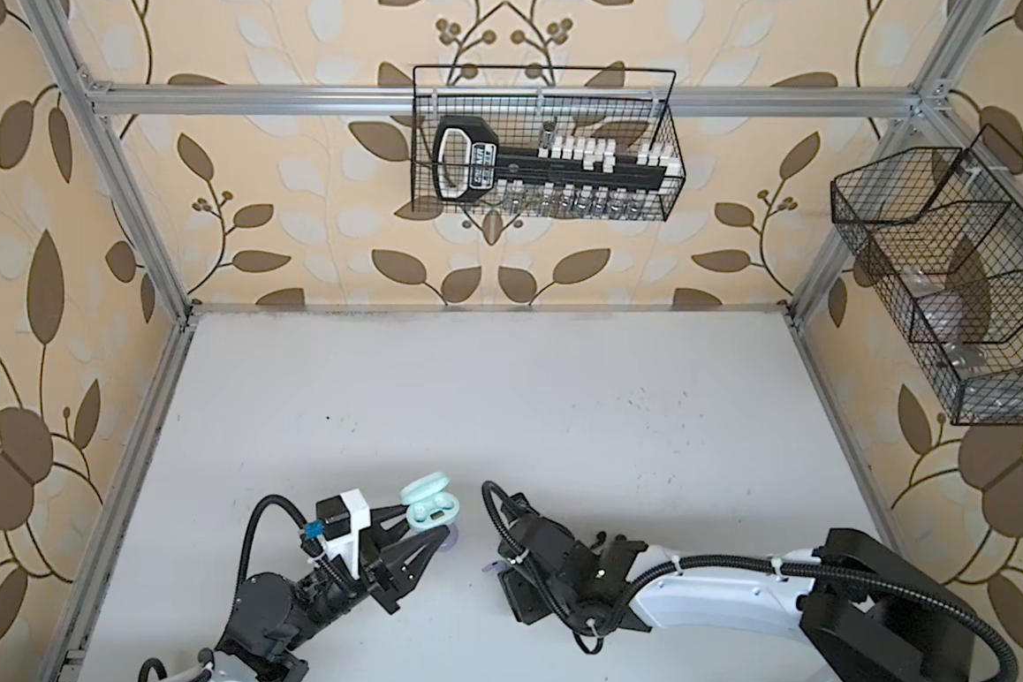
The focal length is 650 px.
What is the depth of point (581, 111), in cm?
93.1
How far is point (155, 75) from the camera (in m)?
0.928
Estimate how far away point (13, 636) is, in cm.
81.3
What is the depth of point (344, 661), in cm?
92.3
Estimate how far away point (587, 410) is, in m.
1.088
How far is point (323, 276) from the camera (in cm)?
121.0
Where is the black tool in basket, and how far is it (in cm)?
(470, 161), 84.8 cm
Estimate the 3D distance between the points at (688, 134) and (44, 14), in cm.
90.2
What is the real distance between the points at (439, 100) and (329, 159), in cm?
20.9
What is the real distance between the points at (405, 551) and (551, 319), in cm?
66.1
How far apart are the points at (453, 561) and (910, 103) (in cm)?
92.0
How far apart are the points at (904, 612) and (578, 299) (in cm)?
82.9
